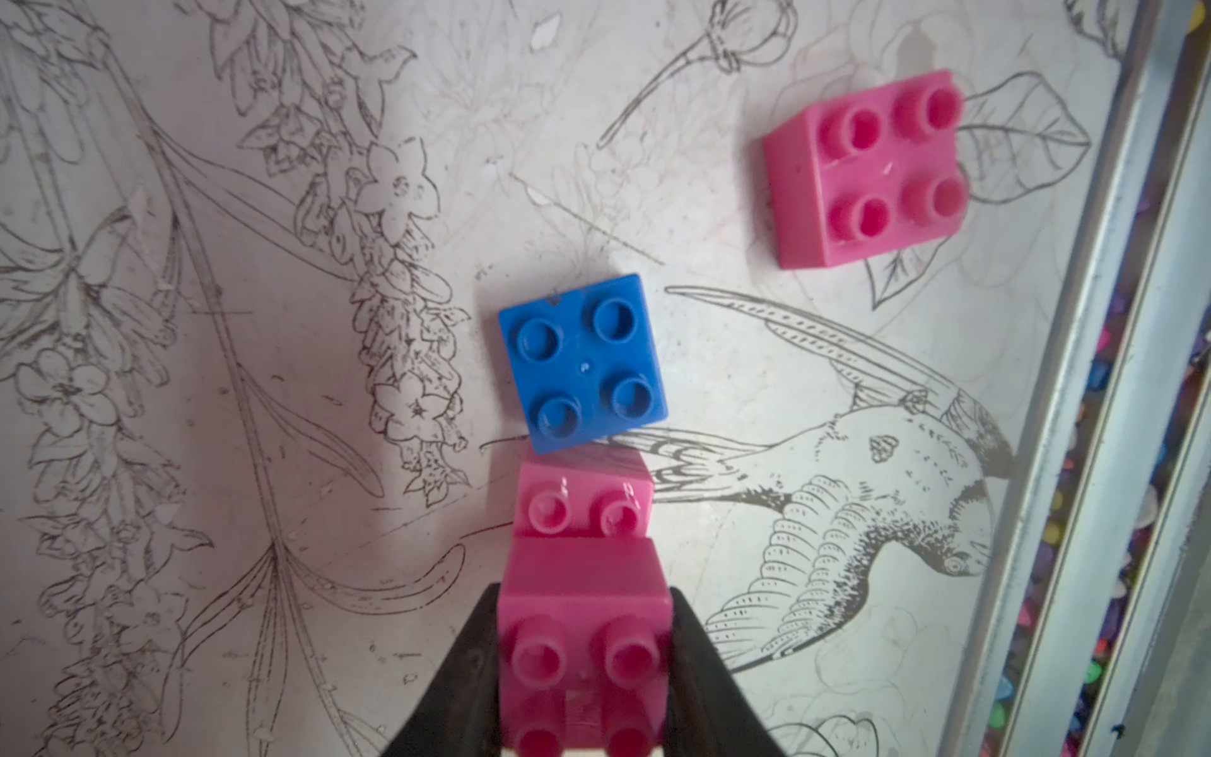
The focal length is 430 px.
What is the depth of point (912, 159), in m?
0.089
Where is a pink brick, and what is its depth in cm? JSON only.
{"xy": [868, 185], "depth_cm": 9.0}
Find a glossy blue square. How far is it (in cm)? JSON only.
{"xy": [578, 337], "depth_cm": 9.2}
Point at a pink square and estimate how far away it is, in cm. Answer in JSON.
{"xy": [586, 487], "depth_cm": 9.1}
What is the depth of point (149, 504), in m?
0.111
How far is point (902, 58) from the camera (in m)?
0.104
